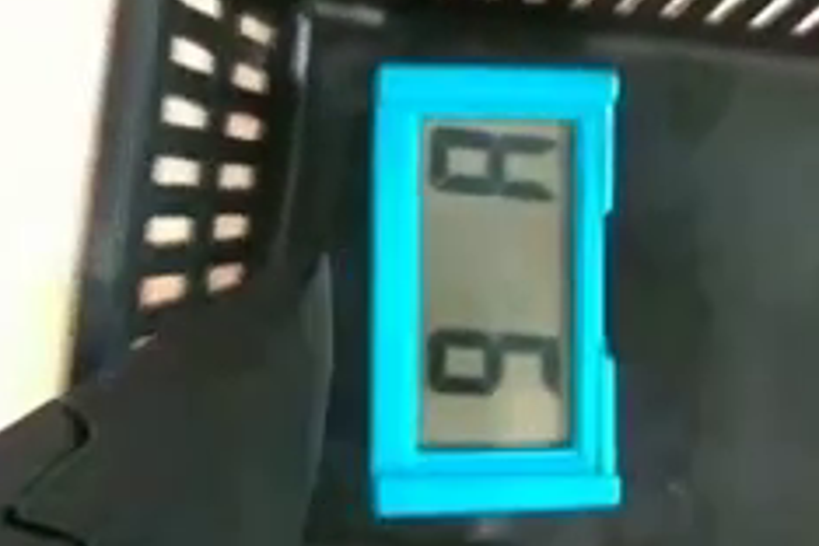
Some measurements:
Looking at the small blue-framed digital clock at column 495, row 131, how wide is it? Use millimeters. 33 millimeters
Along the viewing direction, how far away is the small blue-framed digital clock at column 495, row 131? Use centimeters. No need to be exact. 16 centimeters
